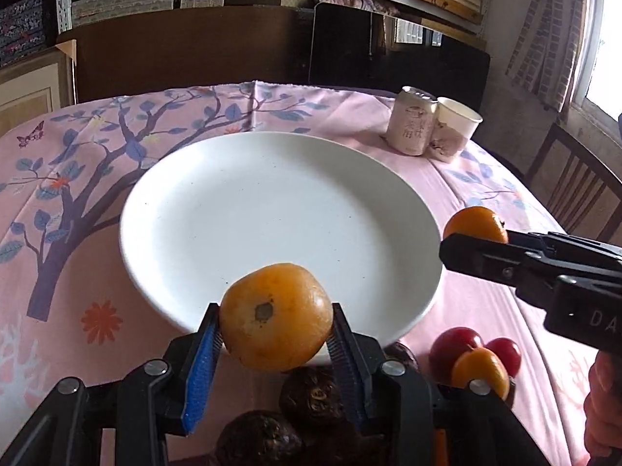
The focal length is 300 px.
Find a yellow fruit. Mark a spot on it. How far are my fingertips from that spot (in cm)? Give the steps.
Where the fingertips would meet: pixel (272, 316), depth ~ 13.1 cm
Yellow fruit: pixel (275, 312), depth ~ 10.0 cm
Forward = object depth - fingertip depth = 10.0 - 13.1 = -3.1 cm
Right of the fingertips ~ 0.1 cm
Down from the fingertips ~ -1.0 cm
Distance = sqrt(forward**2 + right**2 + down**2) = sqrt((-3.1)**2 + 0.1**2 + (-1.0)**2) = 3.3 cm
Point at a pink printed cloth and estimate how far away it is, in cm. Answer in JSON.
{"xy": [22, 296], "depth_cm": 17.7}
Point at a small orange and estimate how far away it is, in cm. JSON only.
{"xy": [478, 222], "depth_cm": 13.6}
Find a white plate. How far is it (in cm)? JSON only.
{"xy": [235, 204], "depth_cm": 26.6}
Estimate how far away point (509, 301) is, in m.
0.217
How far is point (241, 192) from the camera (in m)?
0.279
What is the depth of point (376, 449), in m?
0.114
